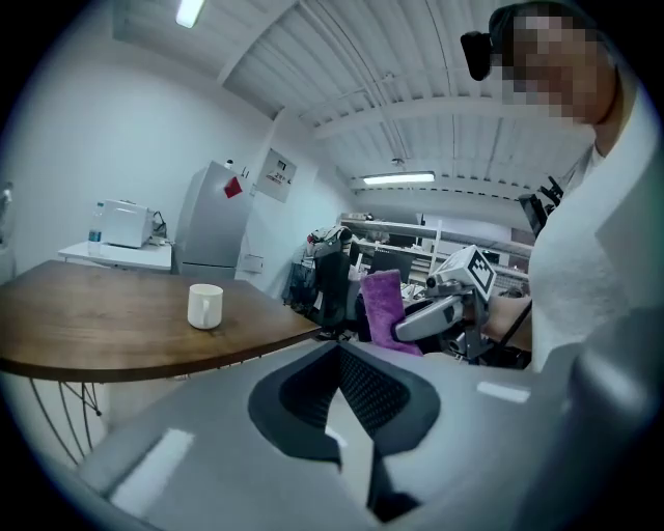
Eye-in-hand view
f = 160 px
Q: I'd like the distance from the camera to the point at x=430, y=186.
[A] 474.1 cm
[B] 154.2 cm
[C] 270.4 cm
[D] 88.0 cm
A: [C] 270.4 cm
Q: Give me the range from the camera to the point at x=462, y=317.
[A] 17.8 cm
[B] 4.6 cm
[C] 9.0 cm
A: [A] 17.8 cm
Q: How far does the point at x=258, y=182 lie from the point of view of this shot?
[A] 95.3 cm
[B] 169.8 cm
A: [B] 169.8 cm
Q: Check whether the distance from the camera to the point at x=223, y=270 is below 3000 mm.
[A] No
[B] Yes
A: [B] Yes
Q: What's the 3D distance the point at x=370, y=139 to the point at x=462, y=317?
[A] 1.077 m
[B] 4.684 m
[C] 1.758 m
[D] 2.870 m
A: [D] 2.870 m
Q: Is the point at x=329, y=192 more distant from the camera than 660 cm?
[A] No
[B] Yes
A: [A] No
